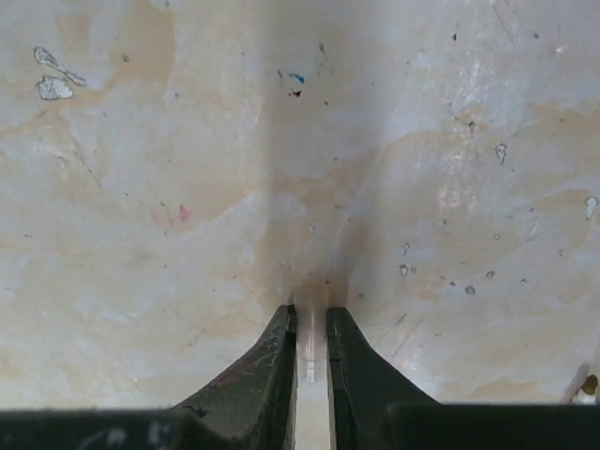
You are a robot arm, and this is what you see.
**Question:** How far does the camera sit from the point at (456,156)? Tell me briefly.
**Answer:** That's 4.8 in.

**Question:** how about the point at (426,262), is it farther than 4 in from the camera
**Answer:** yes

**Question:** Is the point at (586,395) or is the point at (468,116) the farther one from the camera? Tell me briefly.
**Answer:** It's the point at (586,395).

**Question:** The point at (51,353) is less than 10 in from camera, true?
**Answer:** yes

**Question:** If I'm looking through this camera, how far away is the point at (432,339)? Tell me briefly.
**Answer:** Maybe 6.0 in.

**Question:** dist the point at (586,395) to the point at (456,156)? Tell me briefly.
**Answer:** Roughly 3.7 in in a straight line.

